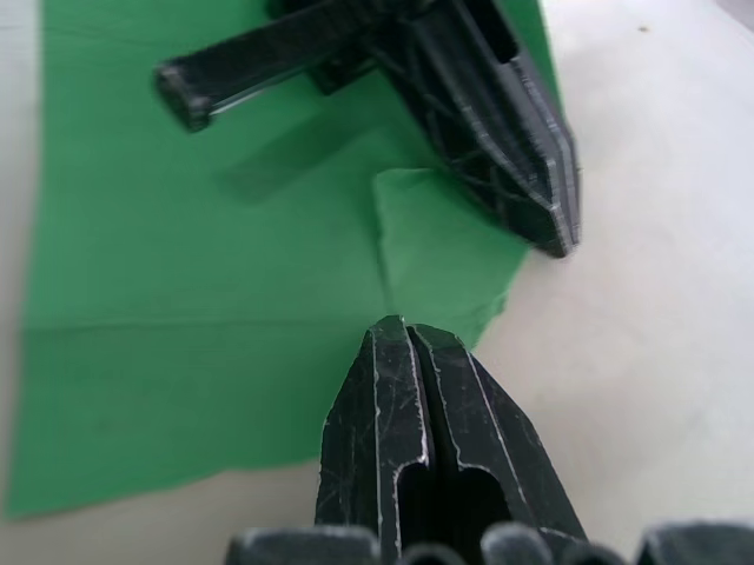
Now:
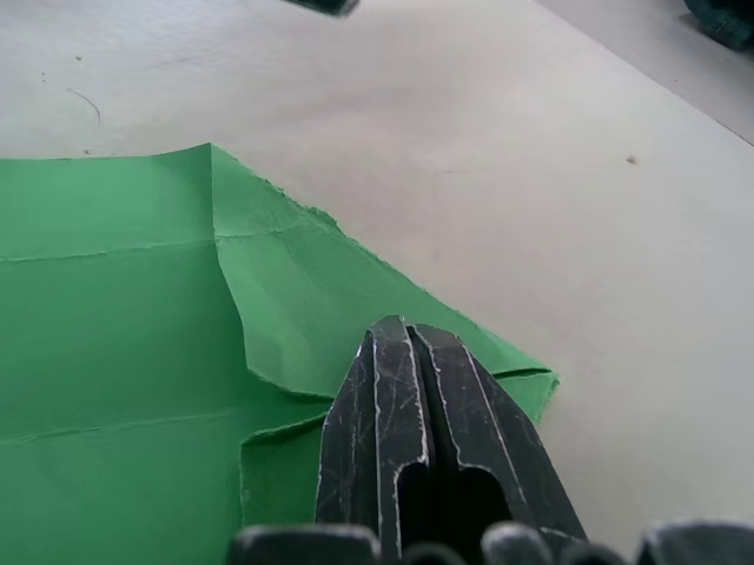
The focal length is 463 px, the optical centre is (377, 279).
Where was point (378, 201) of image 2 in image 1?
hidden
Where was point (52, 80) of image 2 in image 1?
out of view
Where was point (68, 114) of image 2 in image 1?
out of view
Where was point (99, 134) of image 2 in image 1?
out of view
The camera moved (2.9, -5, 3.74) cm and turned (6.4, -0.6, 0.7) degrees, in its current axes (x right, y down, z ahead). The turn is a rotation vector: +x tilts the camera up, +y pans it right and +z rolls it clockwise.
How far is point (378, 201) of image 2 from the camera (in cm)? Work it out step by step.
Match in image 1: hidden, so can't triangulate
Estimated depth ≈ 14.3 cm
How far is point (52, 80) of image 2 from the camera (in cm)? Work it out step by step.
Match in image 1: out of view, so can't triangulate
Estimated depth ≈ 16.1 cm
